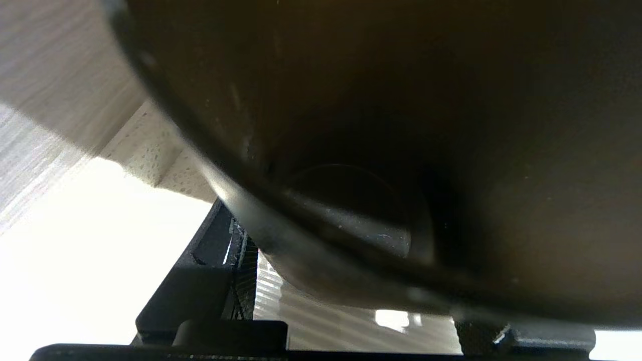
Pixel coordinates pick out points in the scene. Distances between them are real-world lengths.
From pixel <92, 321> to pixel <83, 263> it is 3.5 centimeters.
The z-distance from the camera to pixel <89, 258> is 20.3 centimeters.
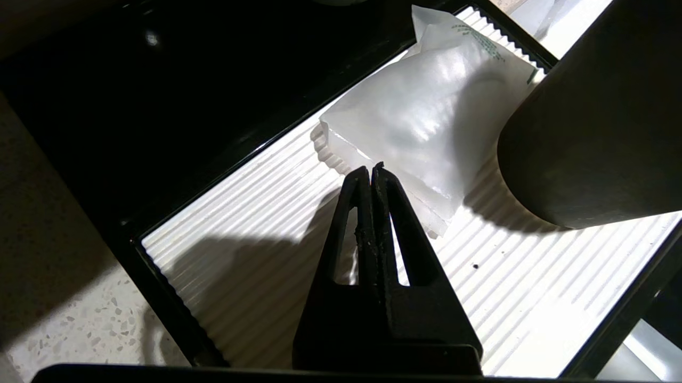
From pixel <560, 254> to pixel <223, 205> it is 13.9 centimeters.
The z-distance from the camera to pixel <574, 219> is 13.5 centimeters.
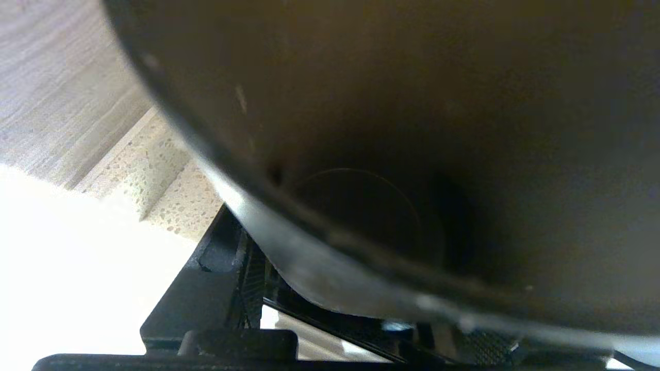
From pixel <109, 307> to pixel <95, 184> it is 7.2 centimeters.
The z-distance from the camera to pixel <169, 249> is 21.1 centimeters.
